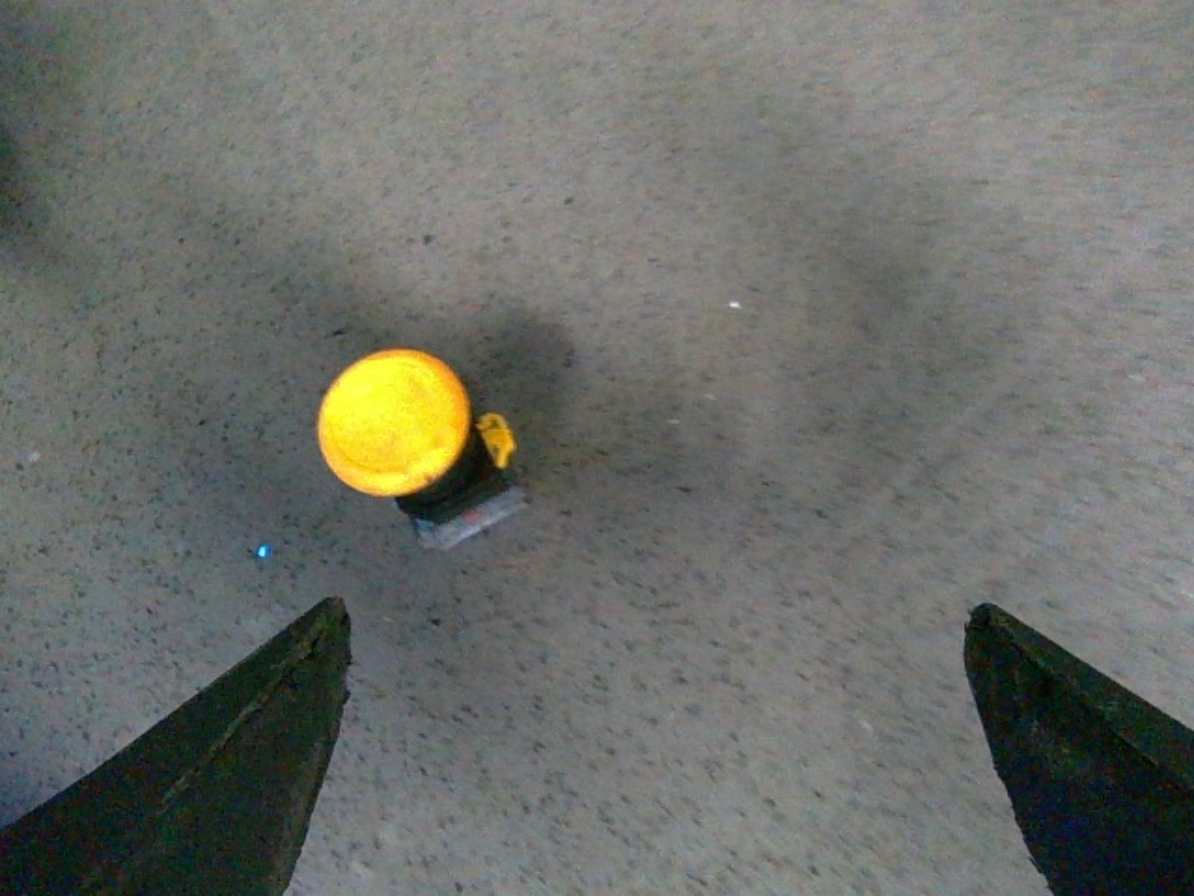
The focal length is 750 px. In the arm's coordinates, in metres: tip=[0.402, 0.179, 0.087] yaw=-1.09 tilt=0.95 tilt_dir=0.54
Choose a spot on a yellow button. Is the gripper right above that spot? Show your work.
Yellow button: at (396, 419)
Going straight down, the gripper lands at: (655, 712)
Offset right in the image ≈ -0.062 m
Offset up in the image ≈ 0.062 m
Image right, in the arm's axes = (cos(yaw), sin(yaw)) = (cos(-1.09), sin(-1.09)) = (0.462, -0.887)
Image up, in the arm's axes = (-sin(yaw), cos(yaw)) = (0.887, 0.462)
Move = offset right * image right + offset up * image up = -0.062 * (0.462, -0.887) + 0.062 * (0.887, 0.462) = (0.026, 0.084) m
Target = tip + move = (0.402, 0.179) + (0.026, 0.084) = (0.428, 0.263) m
Length of the move = sqrt(0.026^2 + 0.084^2) = 0.088 m
Lined up (within 0.02 m)? 0.088 >= 0.02, so no
